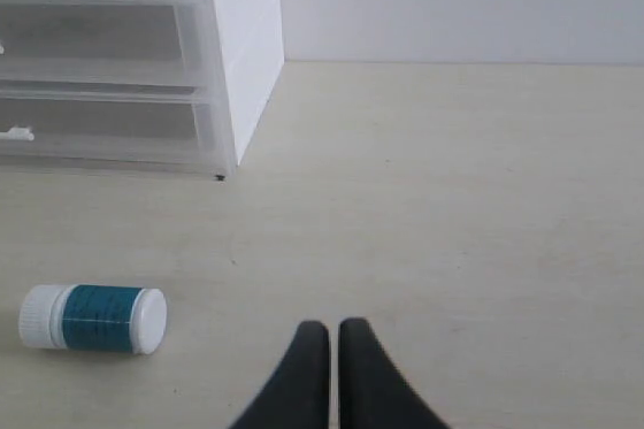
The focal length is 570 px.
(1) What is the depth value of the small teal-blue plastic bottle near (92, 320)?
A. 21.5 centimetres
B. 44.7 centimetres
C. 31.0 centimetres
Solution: C
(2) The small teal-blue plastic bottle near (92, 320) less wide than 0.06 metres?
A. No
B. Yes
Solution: B
